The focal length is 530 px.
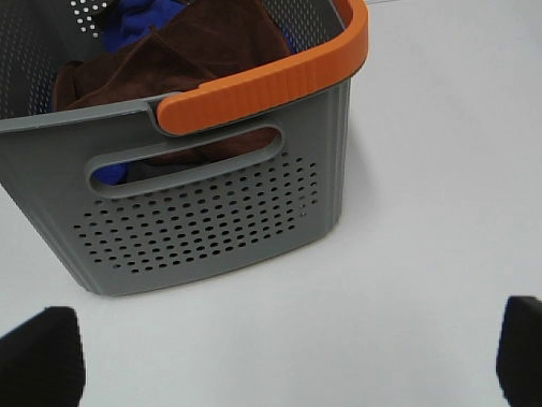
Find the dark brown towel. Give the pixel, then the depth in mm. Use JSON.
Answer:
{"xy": [177, 53], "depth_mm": 500}

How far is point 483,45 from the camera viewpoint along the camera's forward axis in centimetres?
62.1

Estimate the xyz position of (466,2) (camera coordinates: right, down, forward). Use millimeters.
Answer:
(255, -262, 688)

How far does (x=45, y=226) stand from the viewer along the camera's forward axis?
1.148ft

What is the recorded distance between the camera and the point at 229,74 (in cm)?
51.5

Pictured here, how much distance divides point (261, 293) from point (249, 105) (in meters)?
0.181

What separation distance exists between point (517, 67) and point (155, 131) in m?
0.462

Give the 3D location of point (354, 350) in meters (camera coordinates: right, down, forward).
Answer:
(0.061, 0.107, 0.385)

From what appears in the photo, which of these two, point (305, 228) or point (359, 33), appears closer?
point (359, 33)

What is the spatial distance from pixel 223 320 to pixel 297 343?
0.199 ft

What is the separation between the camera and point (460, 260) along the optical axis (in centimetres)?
42.7

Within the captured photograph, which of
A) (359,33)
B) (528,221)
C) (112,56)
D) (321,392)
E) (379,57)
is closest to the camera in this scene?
(359,33)

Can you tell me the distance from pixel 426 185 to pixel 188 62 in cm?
25.2

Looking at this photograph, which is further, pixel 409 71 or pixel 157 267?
pixel 409 71

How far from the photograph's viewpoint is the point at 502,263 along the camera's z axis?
0.421 m

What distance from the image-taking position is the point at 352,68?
315mm

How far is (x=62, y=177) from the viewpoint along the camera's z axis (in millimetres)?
312

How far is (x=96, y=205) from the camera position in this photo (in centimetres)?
33.6
